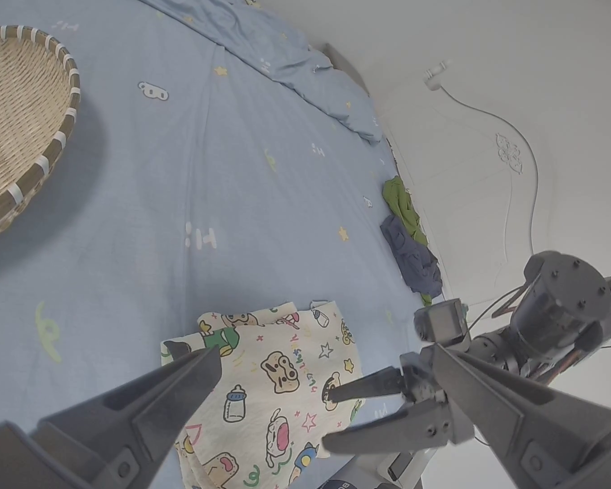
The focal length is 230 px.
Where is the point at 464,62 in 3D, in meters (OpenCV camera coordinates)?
(0.895, -1.056, 0.937)

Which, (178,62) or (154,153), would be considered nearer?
(154,153)

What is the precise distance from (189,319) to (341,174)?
1.760 feet

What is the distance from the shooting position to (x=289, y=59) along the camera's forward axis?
0.581 m

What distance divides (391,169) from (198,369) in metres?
1.155

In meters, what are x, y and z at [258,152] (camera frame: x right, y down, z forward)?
(-0.091, -0.171, 0.418)

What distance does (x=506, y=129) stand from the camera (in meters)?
0.796

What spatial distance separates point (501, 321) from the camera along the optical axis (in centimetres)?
81.9

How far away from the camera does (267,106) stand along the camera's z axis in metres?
0.499

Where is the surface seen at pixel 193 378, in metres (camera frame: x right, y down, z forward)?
(-0.040, 0.046, 0.072)

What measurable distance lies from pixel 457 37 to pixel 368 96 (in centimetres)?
85.2

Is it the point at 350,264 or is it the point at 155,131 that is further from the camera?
the point at 350,264

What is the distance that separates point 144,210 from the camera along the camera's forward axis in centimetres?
24.1

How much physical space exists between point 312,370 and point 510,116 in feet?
4.399

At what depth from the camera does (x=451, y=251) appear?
0.980m

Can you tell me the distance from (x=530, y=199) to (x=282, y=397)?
3.824 feet

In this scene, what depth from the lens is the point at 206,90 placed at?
37.1 cm

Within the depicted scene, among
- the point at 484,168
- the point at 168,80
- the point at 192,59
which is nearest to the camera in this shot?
the point at 168,80

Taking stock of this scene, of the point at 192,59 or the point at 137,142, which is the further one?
the point at 192,59

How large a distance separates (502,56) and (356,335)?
1594mm

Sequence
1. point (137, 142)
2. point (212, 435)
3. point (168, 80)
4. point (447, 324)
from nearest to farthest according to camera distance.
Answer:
point (447, 324) → point (212, 435) → point (137, 142) → point (168, 80)

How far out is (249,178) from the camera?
0.382 m

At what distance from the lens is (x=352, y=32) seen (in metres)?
1.239
